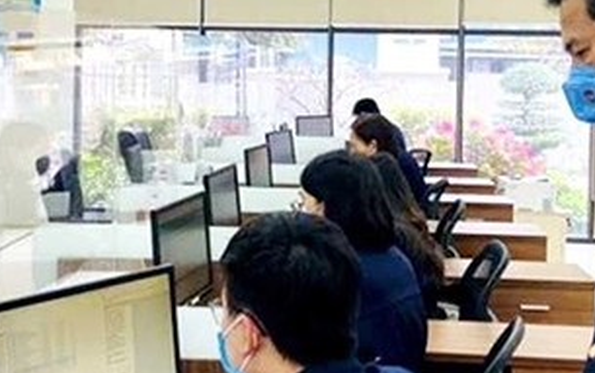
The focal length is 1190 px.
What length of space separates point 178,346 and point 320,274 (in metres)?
0.79

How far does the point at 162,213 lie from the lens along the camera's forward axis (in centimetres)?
348

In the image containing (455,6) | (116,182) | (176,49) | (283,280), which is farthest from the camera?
(455,6)

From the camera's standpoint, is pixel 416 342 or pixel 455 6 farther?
pixel 455 6

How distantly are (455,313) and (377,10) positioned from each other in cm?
624

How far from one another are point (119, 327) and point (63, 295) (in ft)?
0.55

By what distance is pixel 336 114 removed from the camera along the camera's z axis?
11.1m

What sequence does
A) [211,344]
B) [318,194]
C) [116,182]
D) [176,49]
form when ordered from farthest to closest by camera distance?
[176,49]
[116,182]
[318,194]
[211,344]

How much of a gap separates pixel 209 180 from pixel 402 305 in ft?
5.48

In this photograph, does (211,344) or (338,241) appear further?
(211,344)

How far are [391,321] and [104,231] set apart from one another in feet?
5.79

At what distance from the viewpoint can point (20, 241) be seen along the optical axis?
5810mm

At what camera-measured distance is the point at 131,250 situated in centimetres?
437

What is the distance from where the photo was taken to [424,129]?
1101 cm

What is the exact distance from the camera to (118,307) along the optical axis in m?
2.24

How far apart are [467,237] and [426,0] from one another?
4.82 metres

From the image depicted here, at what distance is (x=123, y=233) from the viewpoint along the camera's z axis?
4.52 metres

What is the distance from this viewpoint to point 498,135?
35.8 feet

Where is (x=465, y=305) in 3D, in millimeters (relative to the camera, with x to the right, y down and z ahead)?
(624, 442, 4386)

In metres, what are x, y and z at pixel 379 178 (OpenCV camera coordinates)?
(0.23, -0.02, 3.31)

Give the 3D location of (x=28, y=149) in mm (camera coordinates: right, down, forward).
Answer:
(-1535, -207, 7007)

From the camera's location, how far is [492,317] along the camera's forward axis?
4540 millimetres

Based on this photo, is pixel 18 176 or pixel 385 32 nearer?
pixel 18 176
